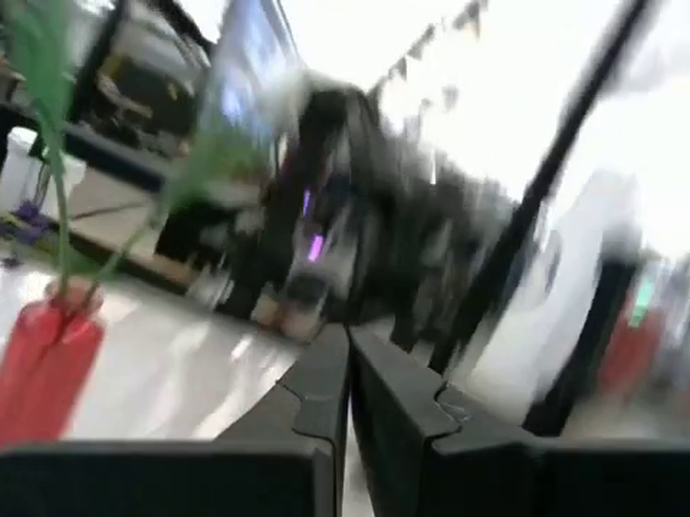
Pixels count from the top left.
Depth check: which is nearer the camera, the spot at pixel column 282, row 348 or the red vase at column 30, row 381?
the red vase at column 30, row 381

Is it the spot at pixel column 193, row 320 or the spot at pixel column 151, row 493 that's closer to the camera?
the spot at pixel column 151, row 493

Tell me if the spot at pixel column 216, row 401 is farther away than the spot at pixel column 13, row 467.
yes

